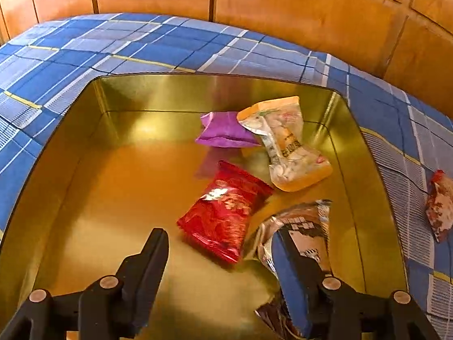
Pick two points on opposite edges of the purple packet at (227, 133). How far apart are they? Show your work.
Actual size ≈ 3.4 cm
Edges: (227, 111), (227, 147)
Size in the image = 147 - 111 = 36 px
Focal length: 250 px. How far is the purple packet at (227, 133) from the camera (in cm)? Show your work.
Distance from the camera = focal length · actual size / size in the image = 250 · 3.4 / 36 = 23.6 cm
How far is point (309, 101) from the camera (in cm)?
25.4
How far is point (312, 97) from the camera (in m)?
0.250
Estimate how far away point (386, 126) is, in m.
0.296
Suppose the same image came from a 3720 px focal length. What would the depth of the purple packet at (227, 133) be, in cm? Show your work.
Distance from the camera = focal length · actual size / size in the image = 3720 · 3.4 / 36 = 351.3 cm
